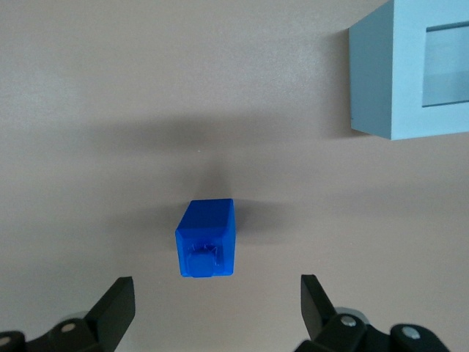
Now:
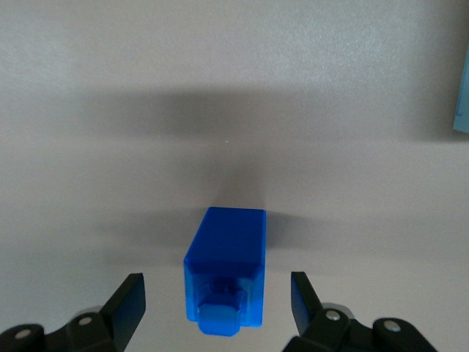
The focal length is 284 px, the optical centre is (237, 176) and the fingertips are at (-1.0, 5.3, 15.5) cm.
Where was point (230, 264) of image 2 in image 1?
[207, 230]
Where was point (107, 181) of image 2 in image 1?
[113, 189]
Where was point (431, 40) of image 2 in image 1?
[326, 72]
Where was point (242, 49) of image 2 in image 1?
[203, 86]
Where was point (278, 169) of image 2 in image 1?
[238, 168]
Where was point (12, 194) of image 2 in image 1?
[38, 208]
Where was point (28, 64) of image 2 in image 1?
[50, 109]
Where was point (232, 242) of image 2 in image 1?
[208, 219]
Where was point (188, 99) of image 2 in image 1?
[169, 123]
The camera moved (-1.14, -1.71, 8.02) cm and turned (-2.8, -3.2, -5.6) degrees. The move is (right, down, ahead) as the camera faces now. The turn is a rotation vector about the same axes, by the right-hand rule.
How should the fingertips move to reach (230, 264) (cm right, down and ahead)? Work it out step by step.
Same point in image 1: (207, 230)
Lens distortion: small
With the camera's turn undone = (207, 230) rotated by (2.8, 3.2, 5.6) degrees = (219, 213)
Disparity in y = 213 - 264 = -51 px
Pixels from centre = 213 - 176 = 37 px
Depth = (focal length * move down - pixels from centre * move ahead) / disparity = (284 * (-1.71) - 37 * 8.02) / (-51) = (-485.64 - 296.74) / (-51) = -782.38 / (-51) = 15.3 cm
Right of the camera = (x - centre x) * depth / focal length = (230 - 237) * 15.3 / 284 = -0.4 cm
Down from the camera = (y - centre y) * depth / focal length = (264 - 176) * 15.3 / 284 = 4.7 cm
From the fingertips = (right, down, depth) - fingertips = (-0.4, 4.7, 15.3) - (-1.0, 5.3, 15.5) = (0.6, -0.6, -0.2) cm
Between the fingers? yes
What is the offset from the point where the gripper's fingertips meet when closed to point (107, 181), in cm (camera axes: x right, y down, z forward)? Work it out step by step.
Same point in image 1: (113, 189)
Lens distortion: small
With the camera's turn undone = (113, 189) rotated by (2.8, 3.2, 5.6) degrees = (131, 164)
Disparity in x = 131 - 107 = 24 px
Pixels from centre = 131 - 237 = -106 px
Depth = (focal length * move right - pixels from centre * move ahead) / disparity = (284 * (-1.14) - (-106) * 8.02) / 24 = (-323.76 - (-850.12)) / 24 = 526.36 / 24 = 21.9 cm
Right of the camera: about -10.2 cm
Down from the camera: about 0.4 cm
From the fingertips = (right, down, depth) - fingertips = (-10.2, 0.4, 21.9) - (-1.0, 5.3, 15.5) = (-9.2, -4.9, 6.4) cm
Between the fingers? no
